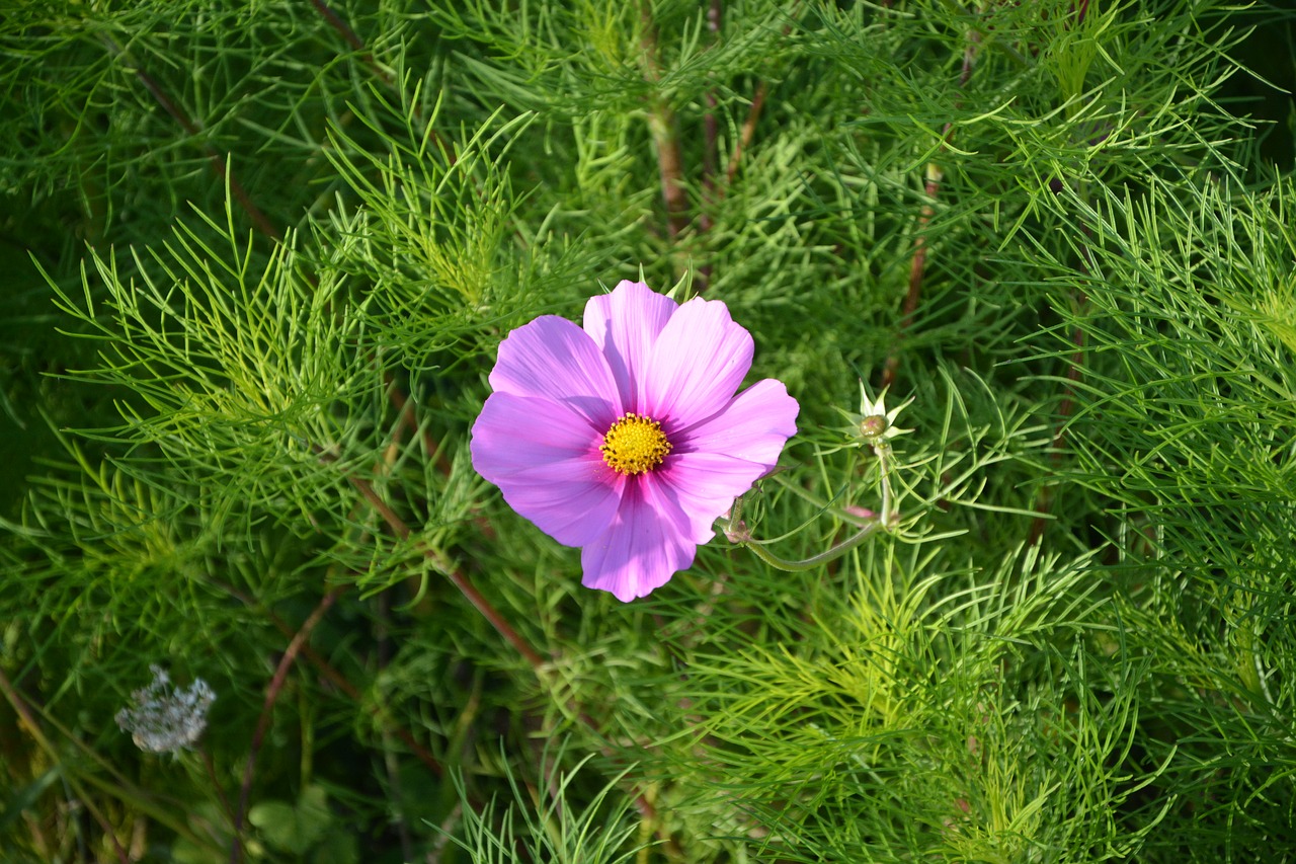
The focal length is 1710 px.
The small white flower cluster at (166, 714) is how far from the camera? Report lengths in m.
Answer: 0.497 m
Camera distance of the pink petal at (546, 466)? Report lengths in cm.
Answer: 38.2 cm
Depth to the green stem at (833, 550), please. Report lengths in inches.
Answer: 15.4 in
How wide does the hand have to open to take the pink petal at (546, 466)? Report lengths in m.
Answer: 0.025 m
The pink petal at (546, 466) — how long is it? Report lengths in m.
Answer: 0.039 m
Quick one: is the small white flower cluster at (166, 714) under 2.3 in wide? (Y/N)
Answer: Y
